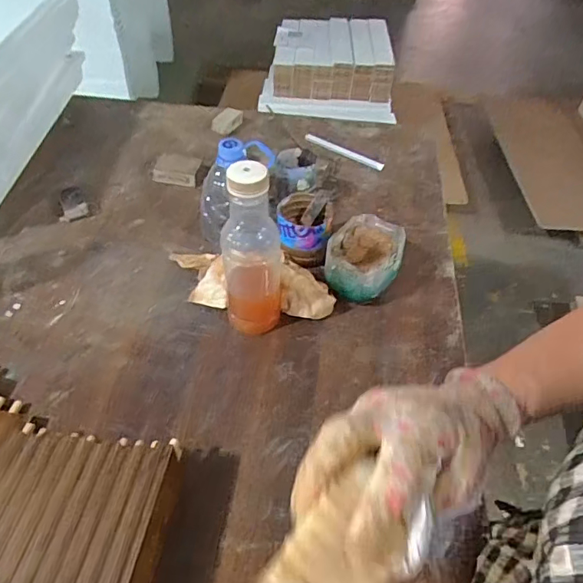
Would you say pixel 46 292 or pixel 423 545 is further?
pixel 46 292

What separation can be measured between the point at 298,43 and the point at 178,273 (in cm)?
156.4

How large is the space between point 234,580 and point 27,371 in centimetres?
31.7

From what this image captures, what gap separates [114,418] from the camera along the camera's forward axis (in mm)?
511

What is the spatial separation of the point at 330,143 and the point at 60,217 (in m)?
0.455

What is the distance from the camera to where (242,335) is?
1.935 feet

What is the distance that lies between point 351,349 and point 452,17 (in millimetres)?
2446

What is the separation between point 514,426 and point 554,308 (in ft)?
4.721

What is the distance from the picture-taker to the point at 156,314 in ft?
2.021

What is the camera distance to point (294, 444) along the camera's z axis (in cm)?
49.7

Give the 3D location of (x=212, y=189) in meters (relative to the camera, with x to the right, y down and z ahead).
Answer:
(-0.110, -0.140, 0.695)

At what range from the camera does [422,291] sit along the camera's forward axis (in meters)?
0.648

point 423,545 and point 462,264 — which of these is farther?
point 462,264

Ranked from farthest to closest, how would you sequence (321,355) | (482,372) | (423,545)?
(321,355) > (482,372) > (423,545)

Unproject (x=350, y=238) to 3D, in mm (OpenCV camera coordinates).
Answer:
(75, -67, 638)

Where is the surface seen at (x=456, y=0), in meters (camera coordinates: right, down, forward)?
(0.803, -1.415, 2.444)

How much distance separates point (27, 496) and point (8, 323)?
0.269m

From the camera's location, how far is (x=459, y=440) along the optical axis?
28.3 cm

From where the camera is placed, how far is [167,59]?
2.457 m

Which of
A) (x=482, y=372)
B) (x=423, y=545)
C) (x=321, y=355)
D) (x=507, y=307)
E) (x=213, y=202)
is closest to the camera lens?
(x=423, y=545)

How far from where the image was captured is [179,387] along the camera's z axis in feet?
1.770

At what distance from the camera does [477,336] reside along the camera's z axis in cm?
161.1

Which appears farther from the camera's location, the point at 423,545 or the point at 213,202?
the point at 213,202
